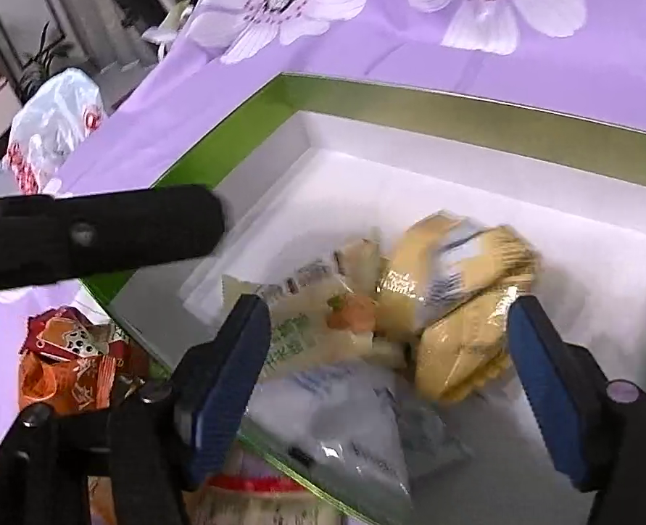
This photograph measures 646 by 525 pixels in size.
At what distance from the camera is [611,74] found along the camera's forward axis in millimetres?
304

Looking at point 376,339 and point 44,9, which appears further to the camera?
point 44,9

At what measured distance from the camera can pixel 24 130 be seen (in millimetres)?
667

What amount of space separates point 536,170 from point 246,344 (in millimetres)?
193

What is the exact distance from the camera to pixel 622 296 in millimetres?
191

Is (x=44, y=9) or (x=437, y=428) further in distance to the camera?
(x=44, y=9)

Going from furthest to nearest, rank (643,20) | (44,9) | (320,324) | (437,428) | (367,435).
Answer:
(44,9), (643,20), (320,324), (437,428), (367,435)

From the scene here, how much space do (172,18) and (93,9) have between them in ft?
5.101

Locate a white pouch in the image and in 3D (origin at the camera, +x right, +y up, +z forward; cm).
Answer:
[334, 420], at (0.3, -5.5, 14.7)

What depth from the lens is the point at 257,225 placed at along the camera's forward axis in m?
0.308

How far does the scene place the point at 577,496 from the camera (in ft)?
0.477

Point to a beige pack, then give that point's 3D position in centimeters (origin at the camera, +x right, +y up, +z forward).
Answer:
[312,333], at (-0.5, -3.1, 19.5)

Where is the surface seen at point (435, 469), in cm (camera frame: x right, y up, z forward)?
(4.2, -8.6, 16.4)

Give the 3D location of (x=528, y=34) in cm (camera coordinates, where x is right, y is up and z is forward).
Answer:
(20.0, 22.3, 36.4)

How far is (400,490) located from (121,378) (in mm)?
167

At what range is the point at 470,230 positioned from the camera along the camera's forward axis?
0.540ft

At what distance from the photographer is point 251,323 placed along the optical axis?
10.7 centimetres

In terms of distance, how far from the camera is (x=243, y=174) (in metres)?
0.303

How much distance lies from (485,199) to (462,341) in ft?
0.435
